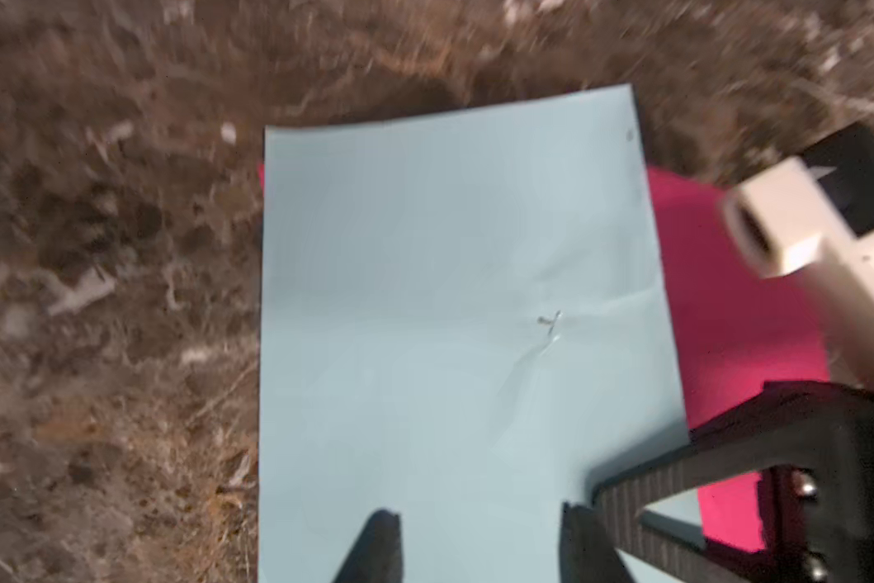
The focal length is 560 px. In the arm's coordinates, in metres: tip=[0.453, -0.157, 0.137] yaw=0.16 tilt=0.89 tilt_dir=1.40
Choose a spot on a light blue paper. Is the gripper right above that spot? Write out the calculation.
Light blue paper: at (467, 342)
Going straight down, the gripper lands at: (350, 481)
Error right in the image ≈ 0.038 m
Error up in the image ≈ 0.047 m
Image right, in the arm's axes = (cos(yaw), sin(yaw)) = (cos(0.16), sin(0.16)) = (0.987, 0.159)
Image up, in the arm's axes = (-sin(yaw), cos(yaw)) = (-0.159, 0.987)
Move = error right × image right + error up × image up = 0.038 × (0.987, 0.159) + 0.047 × (-0.159, 0.987) = (0.030, 0.052) m
Target = tip + move = (0.453, -0.157) + (0.030, 0.052) = (0.483, -0.105) m
Distance to move = √(0.030² + 0.052²) = 0.060 m
Lined up (within 0.02 m)? 0.060 ≥ 0.02, so no
